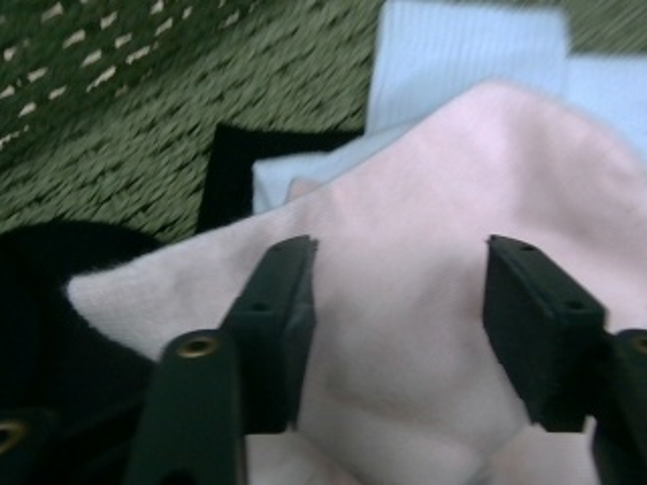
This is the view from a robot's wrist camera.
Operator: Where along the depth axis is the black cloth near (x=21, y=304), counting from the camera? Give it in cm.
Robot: 14.1
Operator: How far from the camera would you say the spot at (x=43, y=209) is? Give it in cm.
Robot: 16.7
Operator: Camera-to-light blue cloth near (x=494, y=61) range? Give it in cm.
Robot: 15.8
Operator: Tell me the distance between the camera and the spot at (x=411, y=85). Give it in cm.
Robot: 16.1
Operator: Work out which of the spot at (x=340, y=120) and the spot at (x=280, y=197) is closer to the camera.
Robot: spot at (x=280, y=197)
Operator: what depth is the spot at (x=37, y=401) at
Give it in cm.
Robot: 14.1
